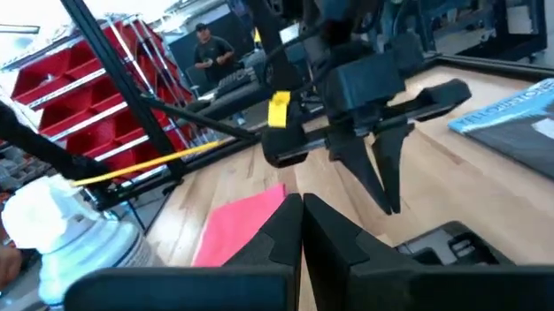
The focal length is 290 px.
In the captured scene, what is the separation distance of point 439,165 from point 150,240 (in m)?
0.505

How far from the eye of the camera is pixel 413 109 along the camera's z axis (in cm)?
26.9

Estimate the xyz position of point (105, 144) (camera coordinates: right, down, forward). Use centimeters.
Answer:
(-188.0, -12.1, 313.5)

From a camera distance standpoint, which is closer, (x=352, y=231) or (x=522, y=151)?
(x=352, y=231)

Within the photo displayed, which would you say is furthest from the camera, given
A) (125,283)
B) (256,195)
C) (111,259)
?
(256,195)

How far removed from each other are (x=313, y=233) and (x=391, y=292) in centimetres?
4.2

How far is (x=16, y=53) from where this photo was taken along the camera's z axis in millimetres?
3074

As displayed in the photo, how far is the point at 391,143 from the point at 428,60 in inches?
23.80

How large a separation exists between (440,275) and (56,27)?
13.294 feet

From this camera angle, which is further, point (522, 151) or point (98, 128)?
point (98, 128)

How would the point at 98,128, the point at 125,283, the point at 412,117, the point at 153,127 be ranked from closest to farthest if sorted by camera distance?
the point at 125,283, the point at 412,117, the point at 153,127, the point at 98,128

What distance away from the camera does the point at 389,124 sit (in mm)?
268

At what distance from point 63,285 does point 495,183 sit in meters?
0.396

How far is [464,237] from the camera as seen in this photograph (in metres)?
0.267

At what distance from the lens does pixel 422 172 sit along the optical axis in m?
0.376

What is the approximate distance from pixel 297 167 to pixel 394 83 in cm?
33.1

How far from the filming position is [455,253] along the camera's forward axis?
0.842 feet

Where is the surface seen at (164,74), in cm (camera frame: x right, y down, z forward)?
(-124.7, -89.5, 317.1)

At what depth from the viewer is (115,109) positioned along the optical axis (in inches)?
122.19

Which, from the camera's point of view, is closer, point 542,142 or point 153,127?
point 542,142

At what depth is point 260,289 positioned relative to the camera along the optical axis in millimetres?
34

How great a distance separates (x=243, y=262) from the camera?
0.193ft

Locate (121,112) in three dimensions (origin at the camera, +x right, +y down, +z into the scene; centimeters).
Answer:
(-170.0, -47.0, 313.1)
